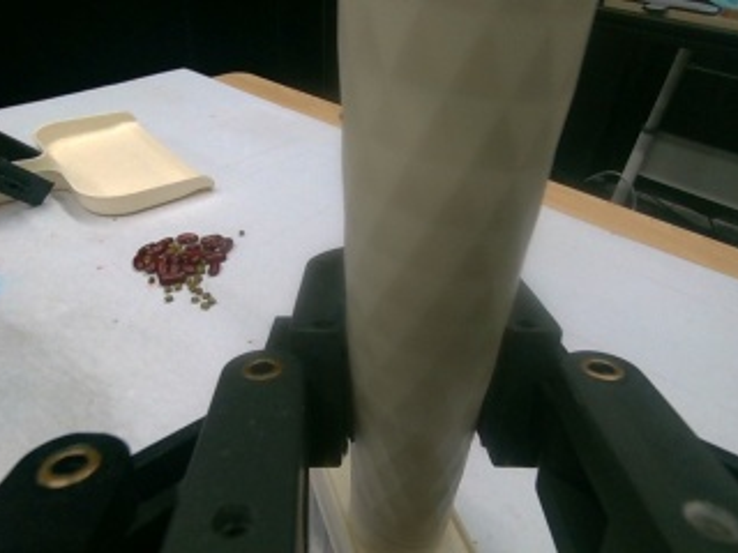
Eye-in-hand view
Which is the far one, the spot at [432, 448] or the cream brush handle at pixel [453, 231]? spot at [432, 448]
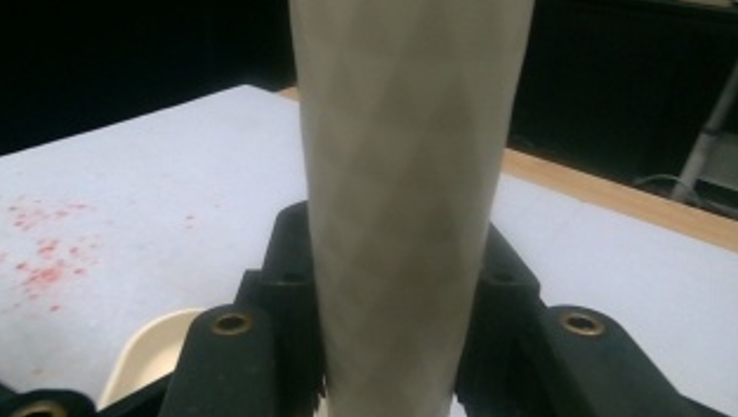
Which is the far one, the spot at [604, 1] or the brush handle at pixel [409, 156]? spot at [604, 1]
